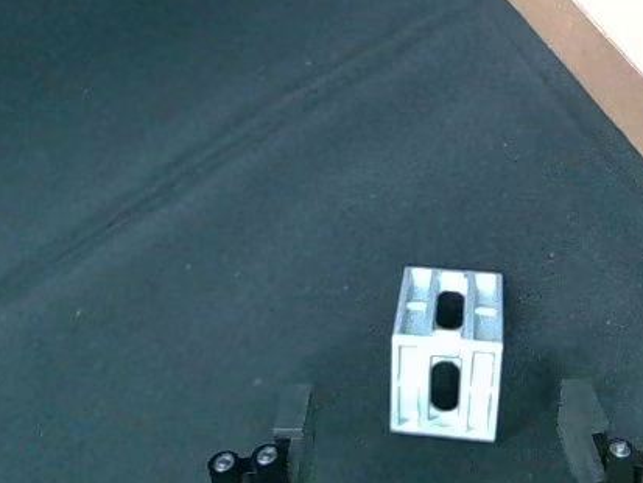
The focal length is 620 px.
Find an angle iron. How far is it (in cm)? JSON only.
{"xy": [447, 352], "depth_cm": 18.6}
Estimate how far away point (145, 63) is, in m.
0.262
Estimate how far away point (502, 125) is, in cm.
23.8
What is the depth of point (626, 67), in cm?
20.4
